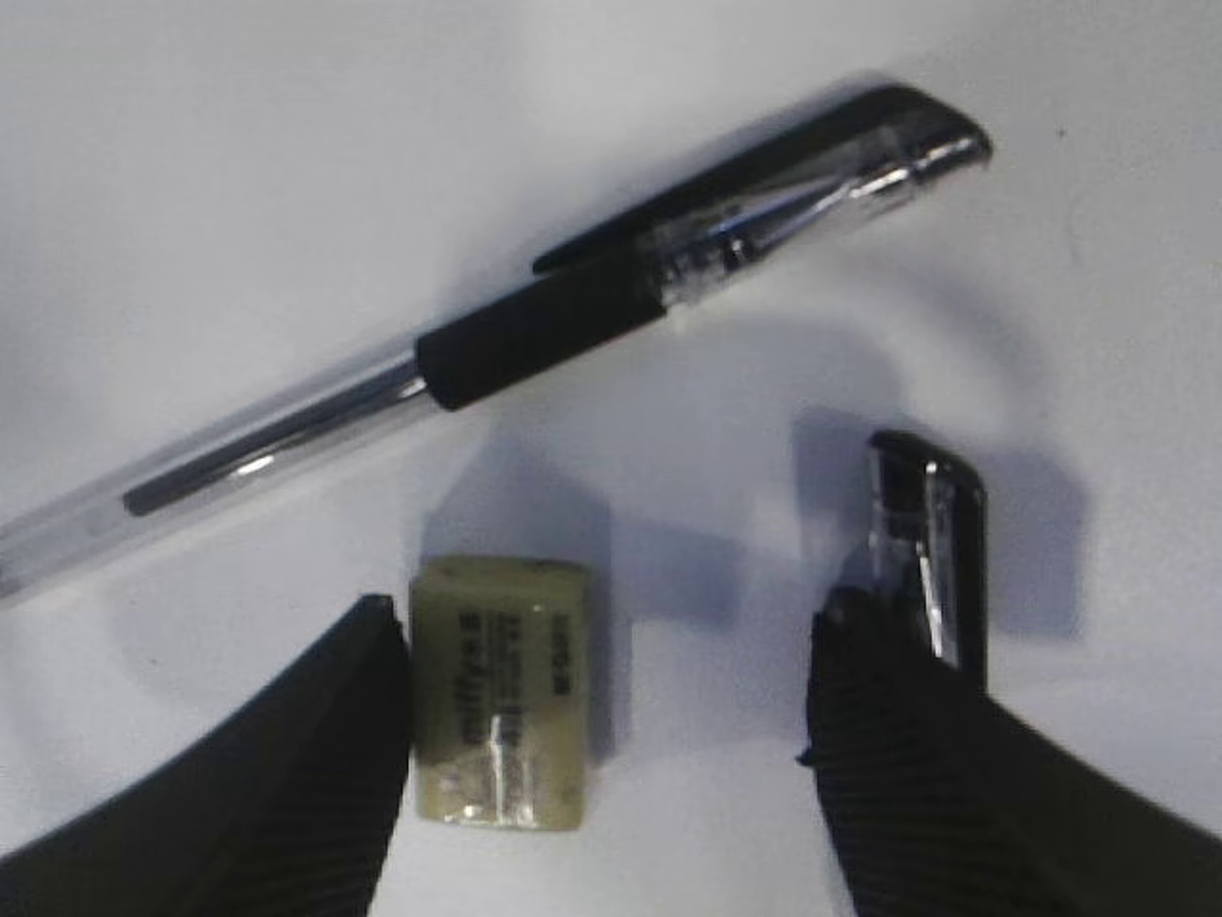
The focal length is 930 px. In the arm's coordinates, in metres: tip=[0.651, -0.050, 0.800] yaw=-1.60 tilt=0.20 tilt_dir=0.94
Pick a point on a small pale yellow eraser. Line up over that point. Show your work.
Small pale yellow eraser: at (506, 694)
Where the gripper would land: (605, 618)
Offset right in the picture ~ -0.011 m
Offset up in the picture ~ -0.006 m
Picture right, in the arm's axes = (cos(yaw), sin(yaw)) = (cos(-1.60), sin(-1.60)) = (-0.029, -1.000)
Picture up, in the arm's axes = (-sin(yaw), cos(yaw)) = (1.000, -0.029)
Move = offset right * picture right + offset up * picture up = -0.011 * (-0.029, -1.000) + (-0.006) * (1.000, -0.029) = (-0.006, 0.011) m
Target = tip + move = (0.651, -0.050) + (-0.006, 0.011) = (0.645, -0.039) m
Distance to move = sqrt((-0.006)**2 + 0.011**2) = 0.013 m
Lined up to begin with (within 0.02 m)? 0.013 < 0.02, so yes
